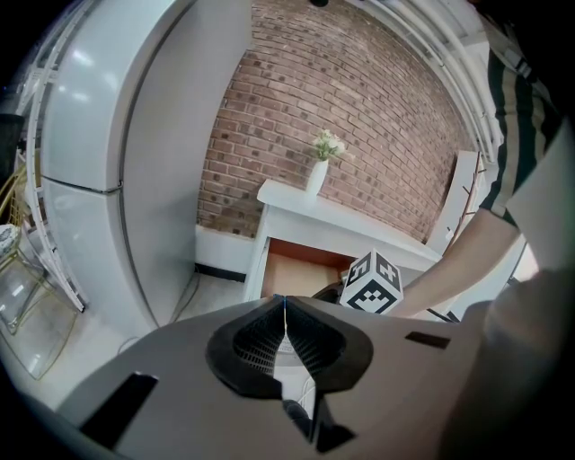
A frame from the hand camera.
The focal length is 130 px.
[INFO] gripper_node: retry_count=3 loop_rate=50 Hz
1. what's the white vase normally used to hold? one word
flowers
2. Looking at this photo, what's the depth of point x=292, y=278, in inches? Tell me briefly.
Roughly 15.7 inches from the viewpoint.
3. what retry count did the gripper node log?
3 retries
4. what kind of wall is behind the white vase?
a brick wall
5. Please compare the spot at x=302, y=270 and point x=334, y=171 and say which is nearer to the camera. Tell me briefly.
The spot at x=302, y=270, it seems.
6. Report the depth value at point x=358, y=291. Use inches. Tell me briefly.
About 6.4 inches.
7. From where the camera stands, is point x=191, y=182 or point x=244, y=234 closer? Answer in a sentence.
Point x=191, y=182 is closer.
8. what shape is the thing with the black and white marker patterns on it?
a cube
